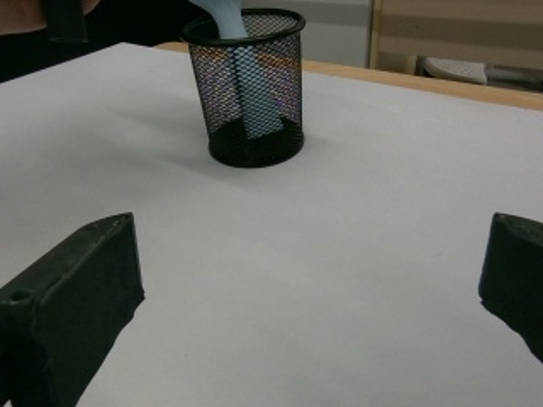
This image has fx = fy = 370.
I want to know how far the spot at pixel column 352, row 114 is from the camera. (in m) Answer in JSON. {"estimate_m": 0.353}
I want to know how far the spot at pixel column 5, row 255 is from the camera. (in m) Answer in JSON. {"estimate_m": 0.235}
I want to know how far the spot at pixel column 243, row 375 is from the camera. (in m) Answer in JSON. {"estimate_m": 0.162}
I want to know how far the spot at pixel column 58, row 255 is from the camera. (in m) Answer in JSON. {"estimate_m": 0.068}
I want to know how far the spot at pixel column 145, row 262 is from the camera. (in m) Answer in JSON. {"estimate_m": 0.221}
